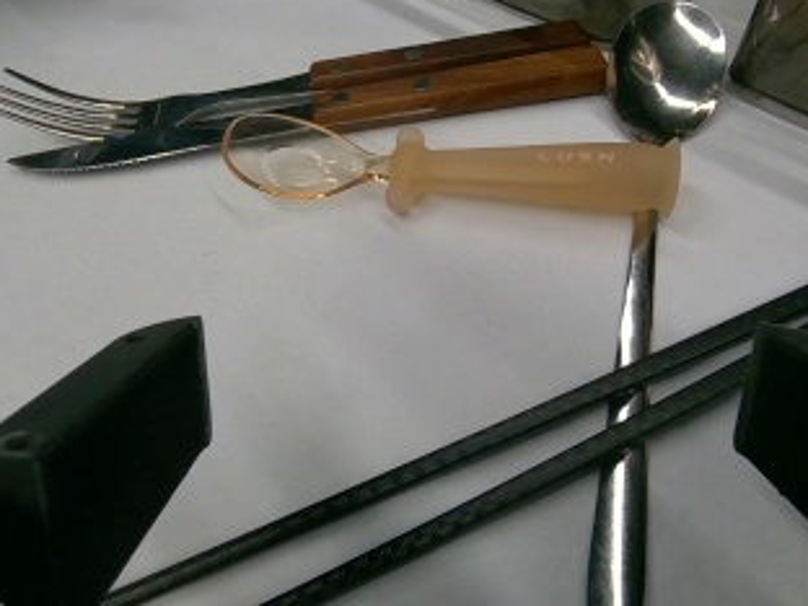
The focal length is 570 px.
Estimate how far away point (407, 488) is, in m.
0.12
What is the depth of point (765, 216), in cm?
15.4
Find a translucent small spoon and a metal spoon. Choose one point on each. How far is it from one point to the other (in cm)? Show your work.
Translucent small spoon: at (291, 159), depth ≈ 18.1 cm
Metal spoon: at (666, 68), depth ≈ 16.9 cm
Difference across the image ≈ 11.8 cm
Depth difference = 18.1 - 16.9 = 1.2 cm
Distance = √(difference across the image² + depth difference²) = √(11.8² + 1.2²) = 11.9 cm
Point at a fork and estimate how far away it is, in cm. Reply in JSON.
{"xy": [389, 81], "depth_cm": 18.7}
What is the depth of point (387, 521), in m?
0.12
